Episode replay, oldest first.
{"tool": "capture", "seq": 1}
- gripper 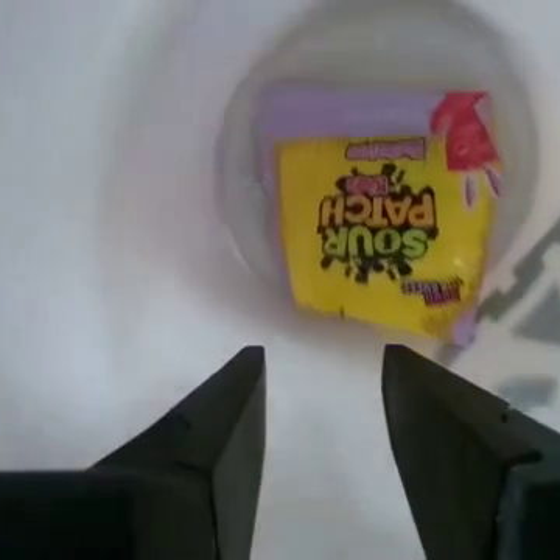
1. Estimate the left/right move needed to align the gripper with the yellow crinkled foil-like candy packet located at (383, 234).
Right: 2.1 cm
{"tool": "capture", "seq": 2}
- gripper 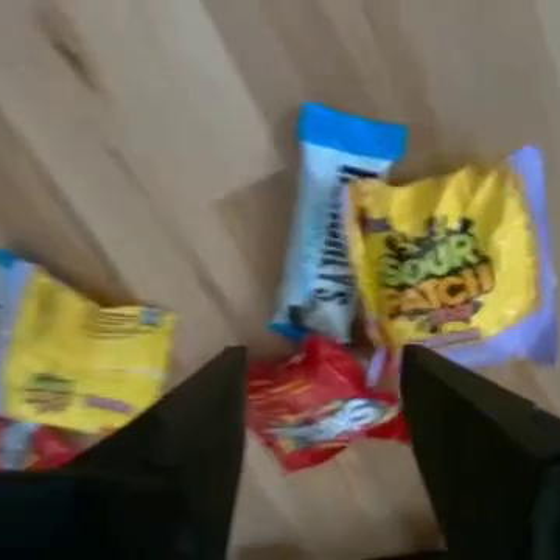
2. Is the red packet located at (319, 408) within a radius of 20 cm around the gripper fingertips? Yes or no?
Yes
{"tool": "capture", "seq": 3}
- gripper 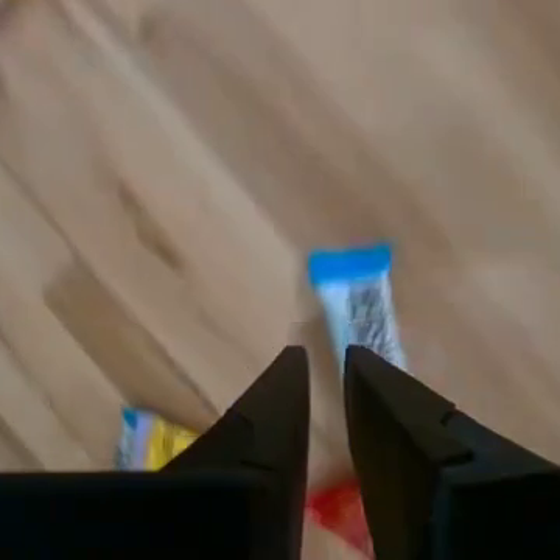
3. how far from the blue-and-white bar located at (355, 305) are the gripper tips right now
Roughly 9.6 cm
